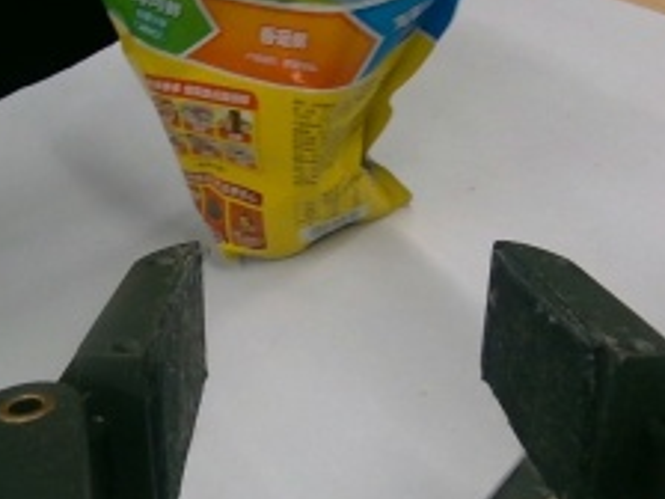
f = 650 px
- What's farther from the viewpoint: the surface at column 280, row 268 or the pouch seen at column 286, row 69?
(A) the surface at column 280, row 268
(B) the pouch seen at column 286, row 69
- (A) the surface at column 280, row 268
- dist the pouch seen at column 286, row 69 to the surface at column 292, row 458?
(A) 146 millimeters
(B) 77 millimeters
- (A) 146 millimeters
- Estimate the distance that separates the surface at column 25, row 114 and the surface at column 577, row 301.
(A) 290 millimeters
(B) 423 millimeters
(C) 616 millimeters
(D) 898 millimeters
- (B) 423 millimeters
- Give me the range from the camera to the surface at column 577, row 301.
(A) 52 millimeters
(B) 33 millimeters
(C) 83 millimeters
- (C) 83 millimeters
